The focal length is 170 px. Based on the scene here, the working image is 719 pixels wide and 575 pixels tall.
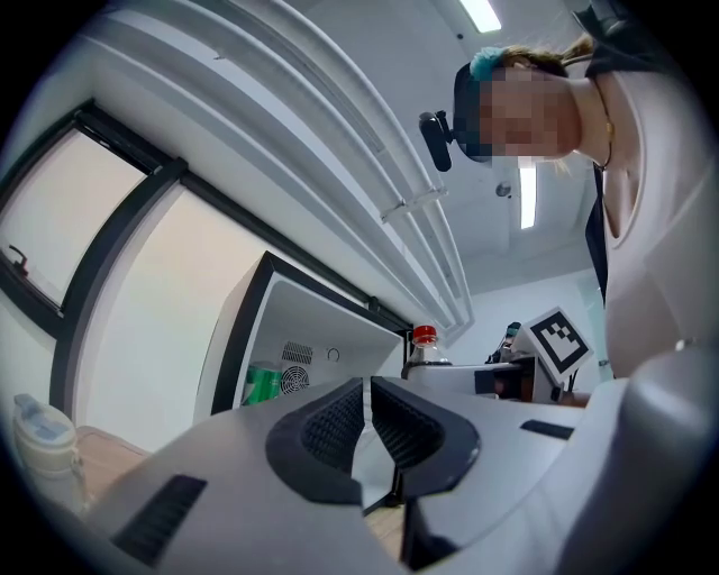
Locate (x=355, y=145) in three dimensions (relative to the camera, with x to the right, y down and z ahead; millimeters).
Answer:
(-26, -680, 663)

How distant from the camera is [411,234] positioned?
1119 mm

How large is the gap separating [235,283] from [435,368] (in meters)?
0.934

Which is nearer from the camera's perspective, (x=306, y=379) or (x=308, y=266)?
(x=306, y=379)

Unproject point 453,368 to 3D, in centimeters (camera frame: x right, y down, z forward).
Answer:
(7.7, 6.8, 12.4)

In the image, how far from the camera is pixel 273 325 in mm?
379

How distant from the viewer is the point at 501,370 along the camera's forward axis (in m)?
0.108

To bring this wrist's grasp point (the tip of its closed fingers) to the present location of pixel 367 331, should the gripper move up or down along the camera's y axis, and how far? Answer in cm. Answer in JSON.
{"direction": "down", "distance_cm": 4.8}

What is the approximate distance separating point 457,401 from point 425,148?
87.62 inches

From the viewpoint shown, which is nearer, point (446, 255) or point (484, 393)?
point (484, 393)

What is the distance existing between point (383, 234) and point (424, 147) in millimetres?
1282

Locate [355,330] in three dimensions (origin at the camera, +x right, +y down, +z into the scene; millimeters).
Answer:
(-13, 98, 385)

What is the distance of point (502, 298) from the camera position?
2.422 meters

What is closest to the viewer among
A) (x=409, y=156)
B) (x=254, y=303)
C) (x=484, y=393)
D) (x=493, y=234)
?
(x=484, y=393)

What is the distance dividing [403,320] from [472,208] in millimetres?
1909

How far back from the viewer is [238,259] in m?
0.779

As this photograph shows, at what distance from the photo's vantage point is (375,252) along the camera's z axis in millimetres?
1290

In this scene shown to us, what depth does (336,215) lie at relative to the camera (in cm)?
99.8

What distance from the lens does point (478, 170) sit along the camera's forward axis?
1.592 m

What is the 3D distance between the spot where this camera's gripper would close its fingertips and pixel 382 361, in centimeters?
37.5

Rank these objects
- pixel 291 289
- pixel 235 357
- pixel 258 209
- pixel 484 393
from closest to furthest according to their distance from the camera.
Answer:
1. pixel 484 393
2. pixel 235 357
3. pixel 291 289
4. pixel 258 209

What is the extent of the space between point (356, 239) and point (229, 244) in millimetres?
763

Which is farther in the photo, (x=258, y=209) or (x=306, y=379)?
(x=258, y=209)

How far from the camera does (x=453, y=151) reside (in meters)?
1.470

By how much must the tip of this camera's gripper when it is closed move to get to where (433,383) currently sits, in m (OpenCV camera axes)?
(0.052, 0.027, 0.015)

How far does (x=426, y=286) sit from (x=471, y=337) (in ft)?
5.091

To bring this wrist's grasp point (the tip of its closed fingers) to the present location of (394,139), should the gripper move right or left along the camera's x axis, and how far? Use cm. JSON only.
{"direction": "right", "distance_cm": 14.4}
